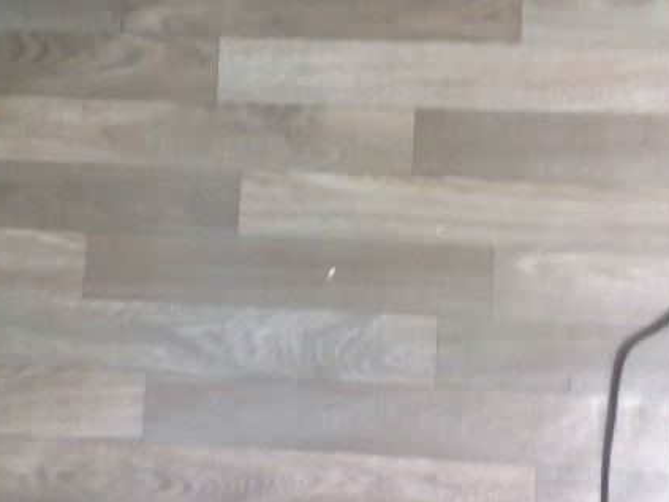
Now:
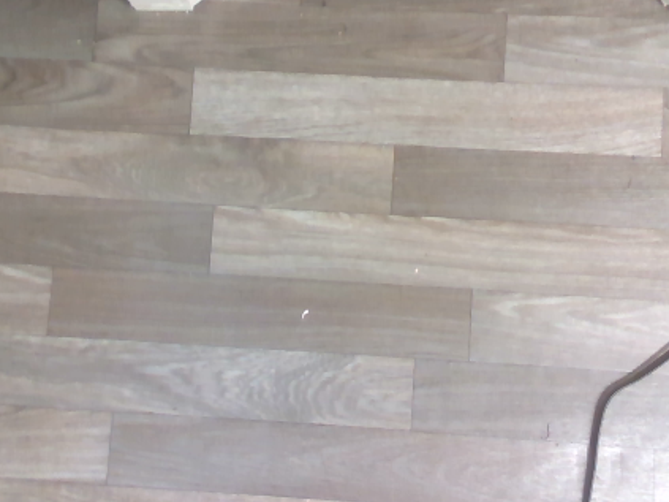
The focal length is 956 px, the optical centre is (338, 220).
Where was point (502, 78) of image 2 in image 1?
[519, 40]
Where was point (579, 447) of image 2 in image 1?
[599, 399]
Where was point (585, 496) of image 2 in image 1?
[606, 447]
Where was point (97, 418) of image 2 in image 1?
[132, 378]
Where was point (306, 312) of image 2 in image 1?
[332, 272]
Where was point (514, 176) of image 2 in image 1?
[533, 137]
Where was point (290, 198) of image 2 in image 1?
[314, 162]
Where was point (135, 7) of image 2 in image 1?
out of view
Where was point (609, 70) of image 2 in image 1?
[625, 31]
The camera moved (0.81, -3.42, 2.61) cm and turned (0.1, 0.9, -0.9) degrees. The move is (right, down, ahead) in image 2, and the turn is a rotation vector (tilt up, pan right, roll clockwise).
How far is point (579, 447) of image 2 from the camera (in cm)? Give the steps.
In image 1: (599, 399)
Lens distortion: small
Without the rotation = (599, 399) rotated by (-0.1, -0.9, 0.9) degrees = (580, 404)
Parallax in y = 404 - 447 = -43 px
Pixels from centre = 404 - 220 = 184 px
Depth = (focal length · move down - pixels from centre · move ahead) / parallax = (956 · (-3.42) - 184 · 2.61) / (-43) = (-3269.52 - 480.24) / (-43) = -3749.76 / (-43) = 87.2 cm
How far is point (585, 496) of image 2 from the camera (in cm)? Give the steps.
In image 1: (606, 447)
Lens distortion: small
Without the rotation = (606, 447) rotated by (-0.1, -0.9, 0.9) degrees = (586, 452)
Parallax in y = 452 - 496 = -44 px
Pixels from centre = 452 - 220 = 232 px
Depth = (focal length · move down - pixels from centre · move ahead) / parallax = (956 · (-3.42) - 232 · 2.61) / (-44) = (-3269.52 - 605.52) / (-44) = -3875.04 / (-44) = 88.1 cm
